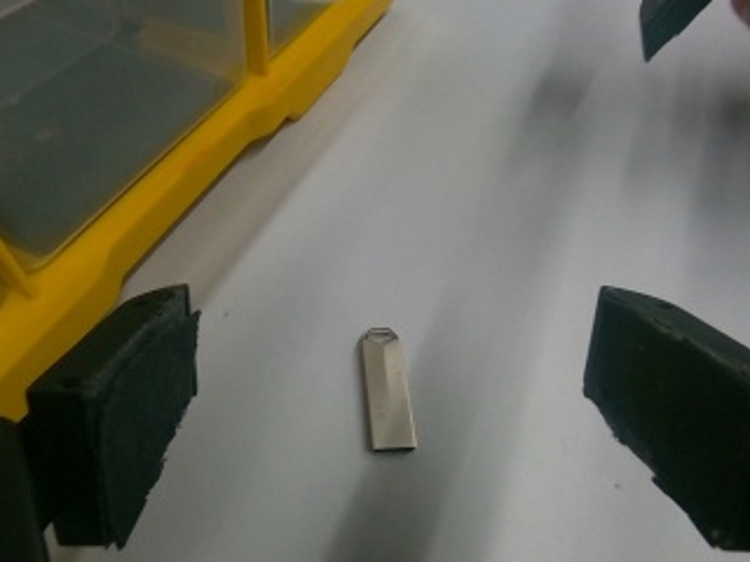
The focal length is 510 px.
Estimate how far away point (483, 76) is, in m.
0.263
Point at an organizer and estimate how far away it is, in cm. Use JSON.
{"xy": [141, 221], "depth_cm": 15.9}
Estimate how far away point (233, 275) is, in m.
0.179
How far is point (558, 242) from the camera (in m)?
0.198
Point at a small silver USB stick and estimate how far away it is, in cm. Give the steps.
Location: (387, 389)
Opposite edges: (366, 391), (406, 387)
Size in the image = sqrt((406 - 366)^2 + (391 - 387)^2) = 40 px
Physical size ≈ 1.2 cm
Depth = focal length * physical size / size in the image = 510 * 1.2 / 40 = 15.3 cm
